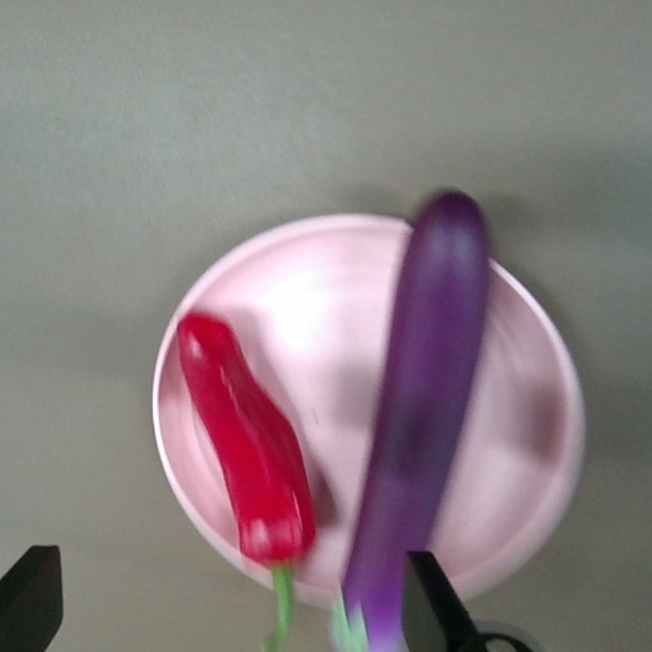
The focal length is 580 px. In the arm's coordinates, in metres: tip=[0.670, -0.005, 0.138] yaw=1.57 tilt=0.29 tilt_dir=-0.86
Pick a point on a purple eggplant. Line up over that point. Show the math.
Purple eggplant: at (447, 270)
Spot straight below the gripper: (311, 412)
Error right in the picture ~ 0.059 m
Error up in the picture ~ 0.079 m
Picture right, in the arm's axes = (cos(yaw), sin(yaw)) = (cos(1.57), sin(1.57)) = (0.001, 1.000)
Picture up, in the arm's axes = (-sin(yaw), cos(yaw)) = (-1.000, 0.001)
Move = error right * picture right + error up * picture up = 0.059 * (0.001, 1.000) + 0.079 * (-1.000, 0.001) = (-0.079, 0.059) m
Target = tip + move = (0.670, -0.005) + (-0.079, 0.059) = (0.591, 0.054) m
Distance to move = sqrt((-0.079)**2 + 0.059**2) = 0.099 m
Lined up before the move (within 0.02 m)? 0.099 >= 0.02, so no
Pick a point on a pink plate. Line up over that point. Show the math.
Pink plate: at (303, 293)
Spot straight below the gripper: (311, 412)
Error right in the picture ~ -0.003 m
Error up in the picture ~ 0.062 m
Picture right, in the arm's axes = (cos(yaw), sin(yaw)) = (cos(1.57), sin(1.57)) = (0.001, 1.000)
Picture up, in the arm's axes = (-sin(yaw), cos(yaw)) = (-1.000, 0.001)
Move = error right * picture right + error up * picture up = -0.003 * (0.001, 1.000) + 0.062 * (-1.000, 0.001) = (-0.062, -0.003) m
Target = tip + move = (0.670, -0.005) + (-0.062, -0.003) = (0.608, -0.008) m
Distance to move = sqrt((-0.062)**2 + (-0.003)**2) = 0.062 m
Lined up before the move (within 0.02 m)? 0.062 >= 0.02, so no
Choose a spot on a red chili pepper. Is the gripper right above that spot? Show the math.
Red chili pepper: at (251, 433)
Spot straight below the gripper: (311, 412)
Error right in the picture ~ -0.021 m
Error up in the picture ~ 0.003 m
Picture right, in the arm's axes = (cos(yaw), sin(yaw)) = (cos(1.57), sin(1.57)) = (0.001, 1.000)
Picture up, in the arm's axes = (-sin(yaw), cos(yaw)) = (-1.000, 0.001)
Move = error right * picture right + error up * picture up = -0.021 * (0.001, 1.000) + 0.003 * (-1.000, 0.001) = (-0.003, -0.021) m
Target = tip + move = (0.670, -0.005) + (-0.003, -0.021) = (0.667, -0.026) m
Distance to move = sqrt((-0.003)**2 + (-0.021)**2) = 0.021 m
Lined up (within 0.02 m)? 0.021 >= 0.02, so no
